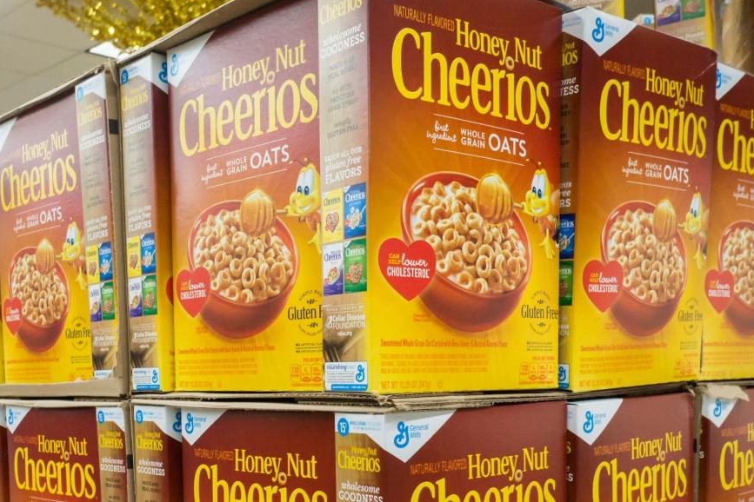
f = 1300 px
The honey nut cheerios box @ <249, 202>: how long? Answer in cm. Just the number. 29.0
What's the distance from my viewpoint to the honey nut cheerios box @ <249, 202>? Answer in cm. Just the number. 100.3
